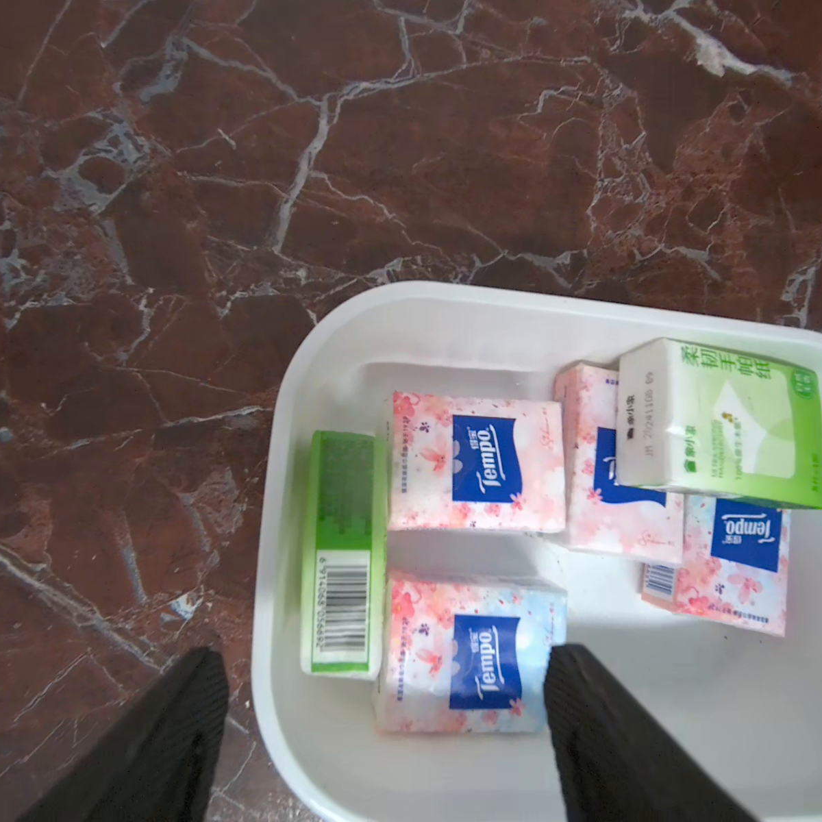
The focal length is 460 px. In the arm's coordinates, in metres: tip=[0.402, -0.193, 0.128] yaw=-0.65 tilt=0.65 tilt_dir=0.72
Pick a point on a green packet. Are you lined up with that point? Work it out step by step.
Green packet: at (343, 563)
Where the gripper would land, going straight down: (358, 603)
Offset right in the picture: about -0.005 m
Offset up in the picture: about 0.012 m
Picture right, in the arm's axes = (cos(yaw), sin(yaw)) = (cos(-0.65), sin(-0.65)) = (0.796, -0.605)
Picture up, in the arm's axes = (-sin(yaw), cos(yaw)) = (0.605, 0.796)
Move = offset right * picture right + offset up * picture up = -0.005 * (0.796, -0.605) + 0.012 * (0.605, 0.796) = (0.003, 0.013) m
Target = tip + move = (0.402, -0.193) + (0.003, 0.013) = (0.405, -0.180) m
Distance to move = sqrt(0.003^2 + 0.013^2) = 0.013 m
Lined up (within 0.02 m)? 0.013 < 0.02, so yes
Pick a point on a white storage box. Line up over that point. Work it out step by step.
White storage box: at (805, 714)
Where the gripper would land, going straight down: (358, 603)
Offset right in the picture: about 0.183 m
Offset up in the picture: about -0.051 m
Picture right, in the arm's axes = (cos(yaw), sin(yaw)) = (cos(-0.65), sin(-0.65)) = (0.796, -0.605)
Picture up, in the arm's axes = (-sin(yaw), cos(yaw)) = (0.605, 0.796)
Move = offset right * picture right + offset up * picture up = 0.183 * (0.796, -0.605) + (-0.051) * (0.605, 0.796) = (0.115, -0.151) m
Target = tip + move = (0.402, -0.193) + (0.115, -0.151) = (0.517, -0.344) m
Distance to move = sqrt(0.115^2 + (-0.151)^2) = 0.190 m
Lined up already (within 0.02 m)? 0.190 >= 0.02, so no
